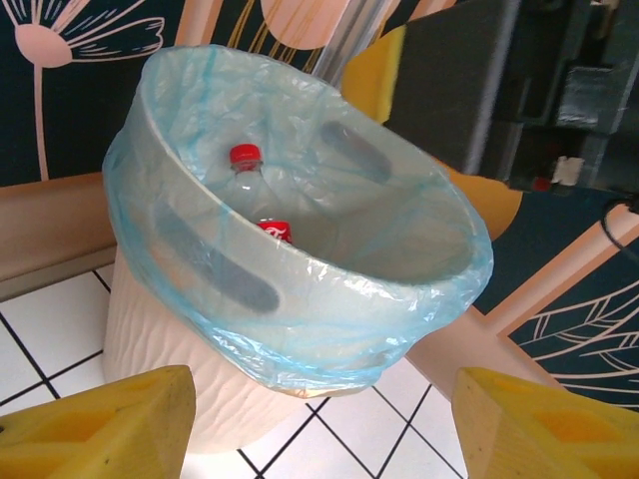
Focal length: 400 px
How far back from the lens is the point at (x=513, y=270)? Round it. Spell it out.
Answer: fifty-six centimetres
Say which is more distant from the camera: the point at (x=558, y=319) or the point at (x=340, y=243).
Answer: the point at (x=558, y=319)
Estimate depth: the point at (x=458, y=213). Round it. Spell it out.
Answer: thirty-two centimetres
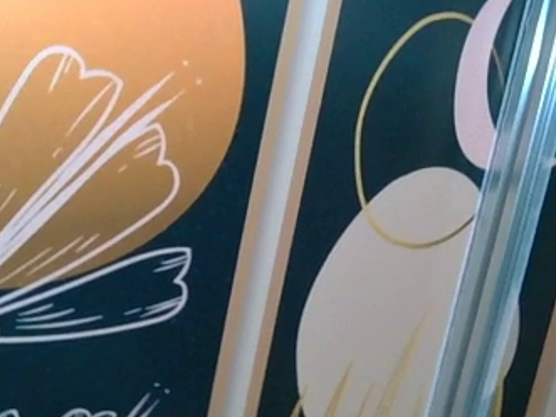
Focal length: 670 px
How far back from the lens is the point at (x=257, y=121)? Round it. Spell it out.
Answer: forty-one centimetres
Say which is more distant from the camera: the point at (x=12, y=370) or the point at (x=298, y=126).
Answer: the point at (x=298, y=126)
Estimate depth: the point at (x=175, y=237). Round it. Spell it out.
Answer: thirty-nine centimetres
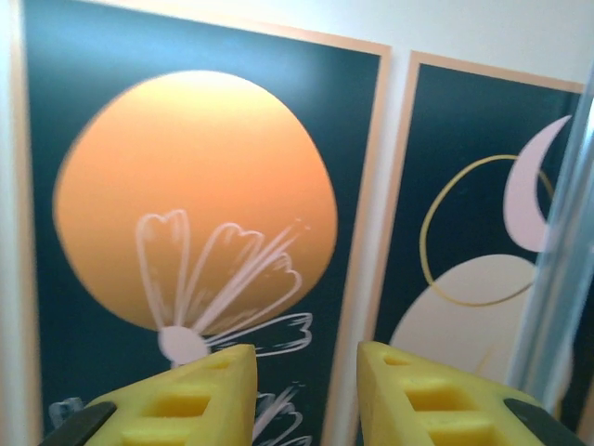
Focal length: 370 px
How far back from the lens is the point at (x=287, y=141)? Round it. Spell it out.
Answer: thirty-six centimetres
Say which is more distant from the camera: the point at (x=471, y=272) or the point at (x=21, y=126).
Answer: the point at (x=471, y=272)
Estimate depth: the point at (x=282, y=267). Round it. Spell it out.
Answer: thirty-nine centimetres
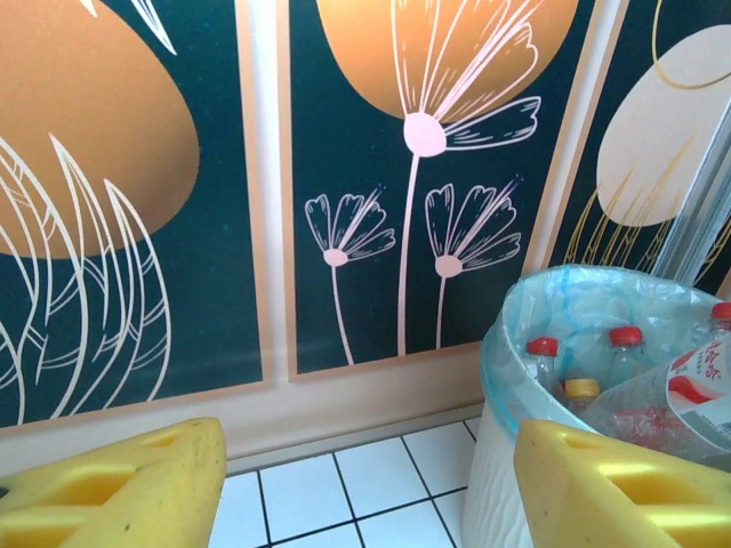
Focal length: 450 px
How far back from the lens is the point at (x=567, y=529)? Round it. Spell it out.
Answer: seven centimetres
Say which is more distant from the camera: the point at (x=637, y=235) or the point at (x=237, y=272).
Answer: the point at (x=637, y=235)
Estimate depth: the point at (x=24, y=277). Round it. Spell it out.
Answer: forty-one centimetres
